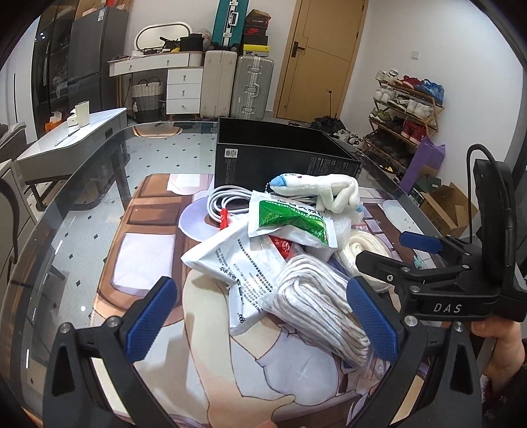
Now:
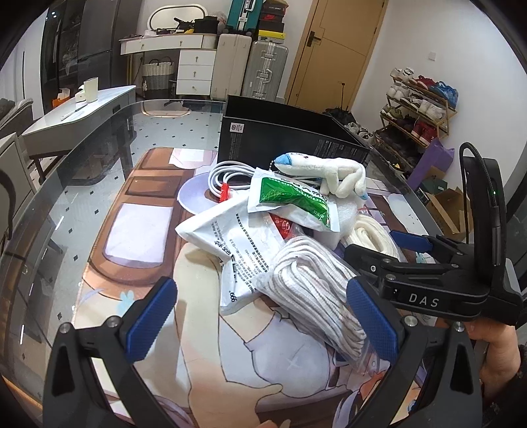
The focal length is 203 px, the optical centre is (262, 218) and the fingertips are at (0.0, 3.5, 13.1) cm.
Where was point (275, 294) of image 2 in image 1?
[280, 312]
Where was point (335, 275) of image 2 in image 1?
[336, 289]
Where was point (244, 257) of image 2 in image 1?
[248, 280]
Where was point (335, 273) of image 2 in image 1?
[335, 287]
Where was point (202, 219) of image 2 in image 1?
[206, 247]
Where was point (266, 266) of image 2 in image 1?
[270, 287]
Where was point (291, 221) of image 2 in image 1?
[291, 241]
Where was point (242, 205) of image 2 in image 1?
[243, 231]
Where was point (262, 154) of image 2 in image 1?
[257, 174]
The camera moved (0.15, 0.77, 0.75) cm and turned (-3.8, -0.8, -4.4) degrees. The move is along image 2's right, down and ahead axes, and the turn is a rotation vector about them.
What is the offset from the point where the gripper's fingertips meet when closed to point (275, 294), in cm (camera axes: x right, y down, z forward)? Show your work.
Match in image 1: (280, 312)
Lens distortion: small
Corrected for the turn = (280, 312) rotated by (3.8, 0.8, 4.4) degrees = (276, 297)
Parallax in y = 297 - 294 = 3 px, too small to triangulate
Depth ≈ 12.0 cm
Right of the camera ≈ 0.8 cm
Down from the camera ≈ 4.7 cm
Offset = (right, down, depth) - fingertips = (0.8, 4.7, 12.0) - (0.0, 3.5, 13.1) = (0.8, 1.2, -1.1) cm
Would the fingertips close on that exact spot? yes
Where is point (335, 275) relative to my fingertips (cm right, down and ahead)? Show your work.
Match in image 1: (336, 289)
Lens distortion: small
Corrected for the turn = (336, 289) rotated by (3.8, 0.8, 4.4) degrees = (333, 280)
Parallax in y = 280 - 275 = 5 px, too small to triangulate
Depth ≈ 12.9 cm
Right of the camera ≈ 5.0 cm
Down from the camera ≈ 3.9 cm
Offset = (right, down, depth) - fingertips = (5.0, 3.9, 12.9) - (0.0, 3.5, 13.1) = (5.0, 0.4, -0.2) cm
Would the fingertips close on that exact spot? no
